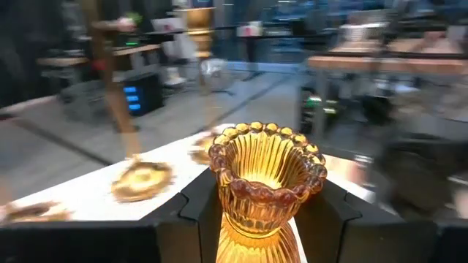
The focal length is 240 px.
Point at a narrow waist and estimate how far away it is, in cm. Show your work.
Pixel: (251, 218)
Opposite edges: (219, 192), (317, 192)
Apparent size = 317 − 219 = 98 px
Actual size ≈ 3.2 cm
Depth = focal length × actual size / apparent size = 240 × 3.2 / 98 = 7.8 cm
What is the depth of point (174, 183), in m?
0.249
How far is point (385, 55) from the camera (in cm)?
137.7
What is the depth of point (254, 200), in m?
0.072
